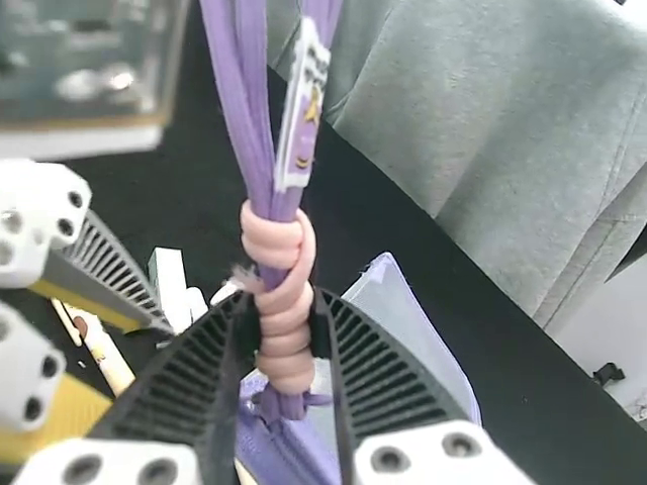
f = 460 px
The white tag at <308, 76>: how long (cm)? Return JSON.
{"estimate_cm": 3.4}

